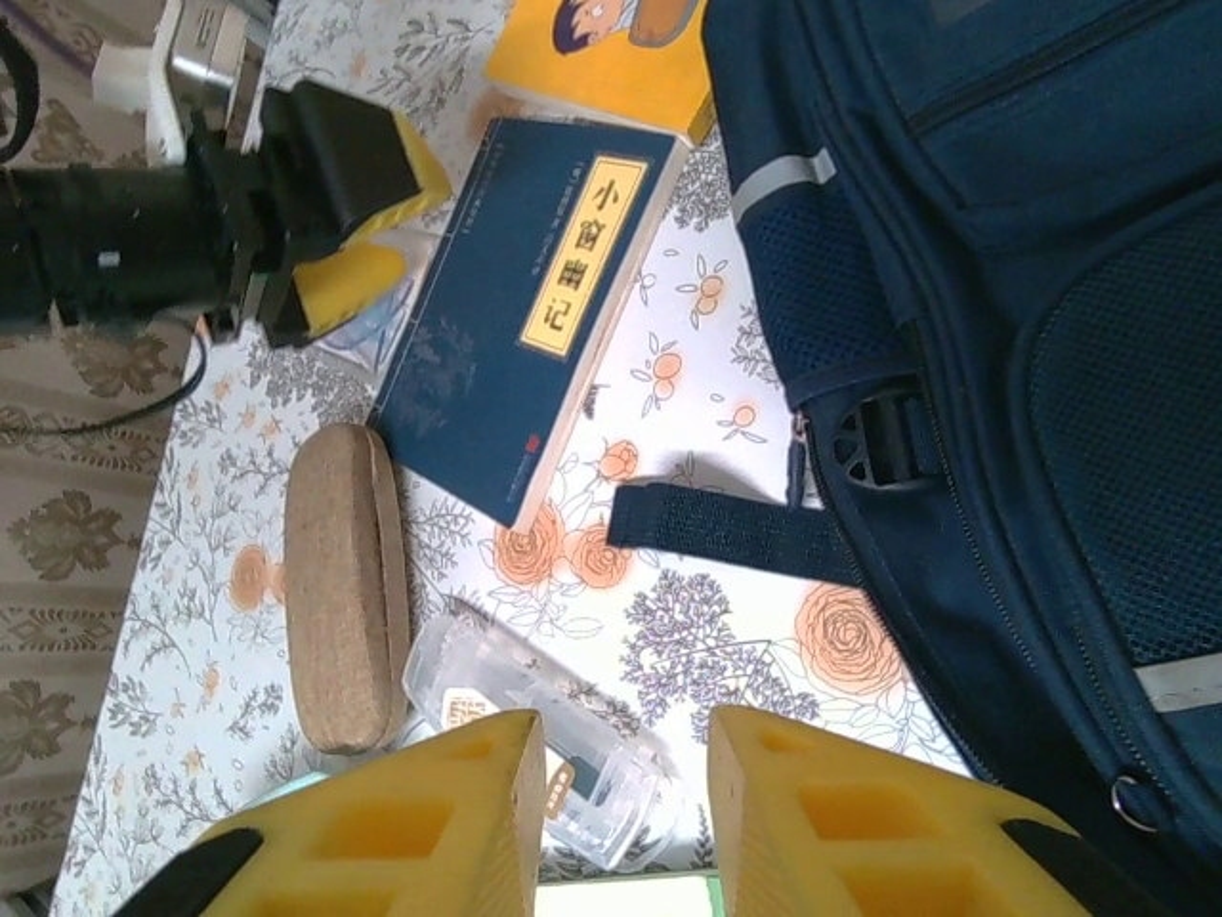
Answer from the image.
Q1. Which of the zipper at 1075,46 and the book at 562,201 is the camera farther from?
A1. book

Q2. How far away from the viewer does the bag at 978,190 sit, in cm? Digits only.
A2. 19.6

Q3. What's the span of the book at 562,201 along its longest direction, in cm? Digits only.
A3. 18.4

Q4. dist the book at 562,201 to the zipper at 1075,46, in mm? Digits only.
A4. 217

